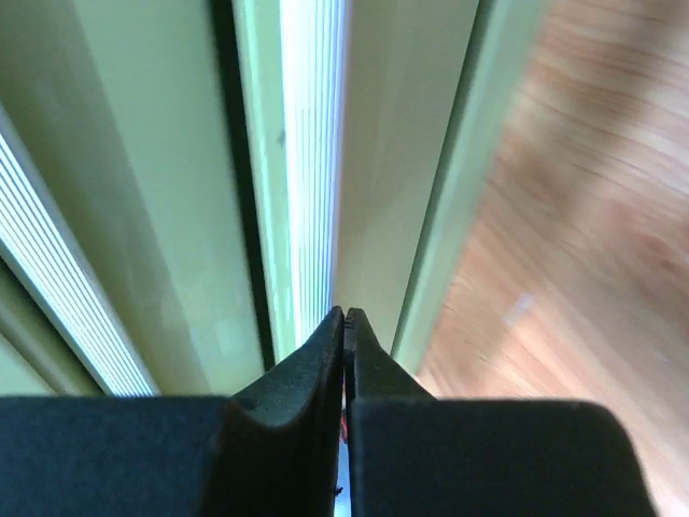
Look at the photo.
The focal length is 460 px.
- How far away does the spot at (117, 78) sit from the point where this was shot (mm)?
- 104 millimeters
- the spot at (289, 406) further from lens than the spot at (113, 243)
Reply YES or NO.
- NO
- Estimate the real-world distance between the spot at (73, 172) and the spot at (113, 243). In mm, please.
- 25 millimeters
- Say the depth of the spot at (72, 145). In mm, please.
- 108 millimeters
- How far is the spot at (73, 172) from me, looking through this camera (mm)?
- 112 millimeters
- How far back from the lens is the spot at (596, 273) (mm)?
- 124 millimeters
